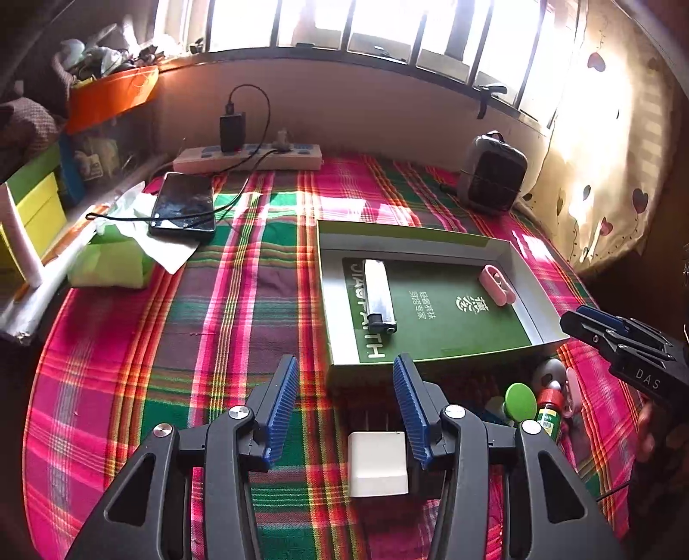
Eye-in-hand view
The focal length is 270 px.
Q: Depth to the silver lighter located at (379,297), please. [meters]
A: 0.218 m
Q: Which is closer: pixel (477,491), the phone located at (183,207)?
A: Pixel (477,491)
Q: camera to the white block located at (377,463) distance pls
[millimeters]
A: 124 mm
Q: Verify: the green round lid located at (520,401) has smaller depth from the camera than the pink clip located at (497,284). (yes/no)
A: Yes
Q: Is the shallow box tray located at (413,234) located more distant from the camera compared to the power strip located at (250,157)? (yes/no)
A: No
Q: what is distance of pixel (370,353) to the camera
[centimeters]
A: 19.2 cm
